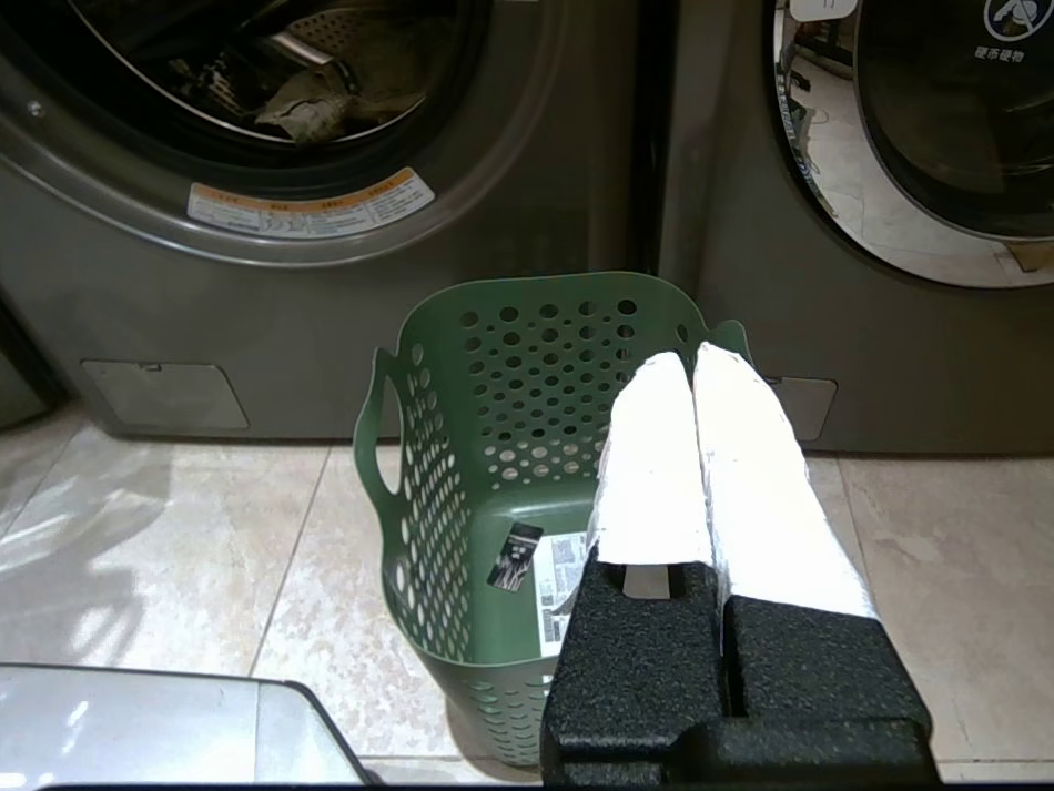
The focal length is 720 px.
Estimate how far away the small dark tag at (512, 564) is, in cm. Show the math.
True size ≈ 8.3 cm
Edge pixels: (502, 588), (530, 526)
Size in pixels = sqrt((530 - 502)^2 + (588 - 526)^2) = 68 px
Distance = focal length * true size / size in pixels = 720 * 8.3 / 68 = 87.9 cm
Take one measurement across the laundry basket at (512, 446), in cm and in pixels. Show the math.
True size ≈ 37.6 cm
Edge pixels: (413, 644), (600, 273)
Size in pixels = sqrt((600 - 413)^2 + (644 - 273)^2) = 415 px
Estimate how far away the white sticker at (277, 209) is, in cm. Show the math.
True size ≈ 23.4 cm
Edge pixels: (190, 216), (434, 197)
Size in pixels = sqrt((434 - 190)^2 + (216 - 197)^2) = 245 px
Distance = focal length * true size / size in pixels = 720 * 23.4 / 245 = 68.8 cm
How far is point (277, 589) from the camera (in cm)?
79.8
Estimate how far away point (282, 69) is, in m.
0.609
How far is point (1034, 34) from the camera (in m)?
0.566
